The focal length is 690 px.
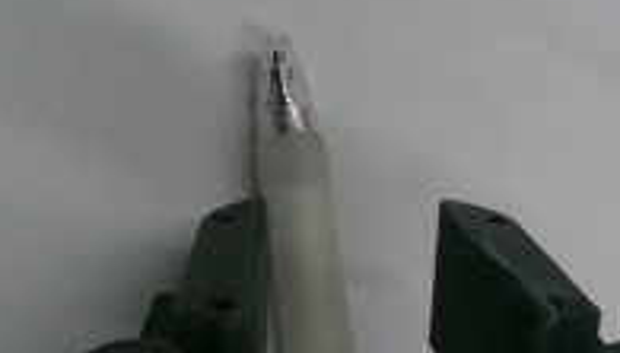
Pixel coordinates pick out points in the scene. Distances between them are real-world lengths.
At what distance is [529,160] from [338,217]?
0.152 feet

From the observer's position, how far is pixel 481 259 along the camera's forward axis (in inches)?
3.46

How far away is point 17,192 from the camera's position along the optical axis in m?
0.099

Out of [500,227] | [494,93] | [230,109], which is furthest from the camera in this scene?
[494,93]

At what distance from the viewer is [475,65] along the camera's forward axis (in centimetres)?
13.9

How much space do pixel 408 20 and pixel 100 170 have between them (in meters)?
0.064

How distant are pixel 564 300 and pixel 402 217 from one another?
53 mm

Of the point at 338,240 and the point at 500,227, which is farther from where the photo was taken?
the point at 338,240

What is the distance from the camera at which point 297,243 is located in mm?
109

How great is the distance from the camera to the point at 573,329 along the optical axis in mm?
74

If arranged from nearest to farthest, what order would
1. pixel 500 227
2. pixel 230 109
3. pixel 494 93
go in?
pixel 500 227 → pixel 230 109 → pixel 494 93

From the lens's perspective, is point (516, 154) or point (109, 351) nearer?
point (109, 351)

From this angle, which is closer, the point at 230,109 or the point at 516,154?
the point at 230,109

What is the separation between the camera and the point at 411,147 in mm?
130

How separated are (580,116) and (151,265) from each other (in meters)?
0.098

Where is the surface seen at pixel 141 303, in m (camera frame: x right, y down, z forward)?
(-0.026, 0.020, 0.105)

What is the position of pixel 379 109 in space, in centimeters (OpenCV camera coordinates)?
(1.3, -1.2, 12.8)

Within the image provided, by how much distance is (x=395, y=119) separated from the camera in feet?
0.425

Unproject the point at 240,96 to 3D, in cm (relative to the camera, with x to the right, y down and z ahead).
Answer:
(-1.2, -1.3, 11.6)

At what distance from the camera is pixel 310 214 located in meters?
0.110

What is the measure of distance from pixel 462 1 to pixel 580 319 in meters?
0.082

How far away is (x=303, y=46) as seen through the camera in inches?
4.83
